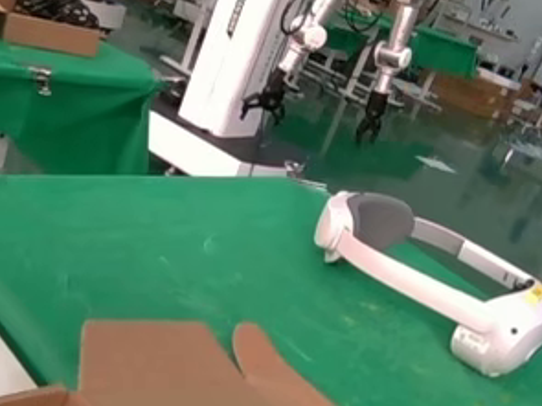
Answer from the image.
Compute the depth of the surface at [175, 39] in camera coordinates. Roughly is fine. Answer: 550 cm
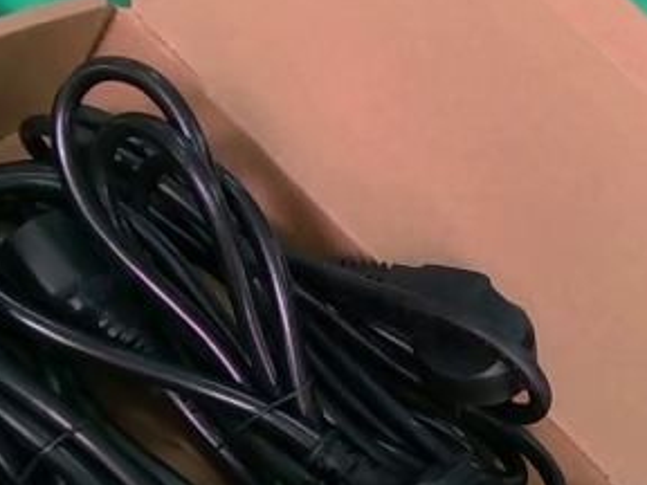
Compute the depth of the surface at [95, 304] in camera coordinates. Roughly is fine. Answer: 21 cm
